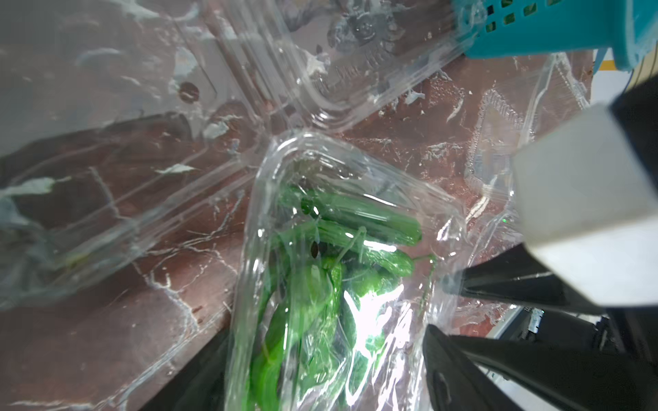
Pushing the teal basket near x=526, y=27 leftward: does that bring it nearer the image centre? yes
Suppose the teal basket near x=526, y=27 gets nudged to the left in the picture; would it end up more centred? yes
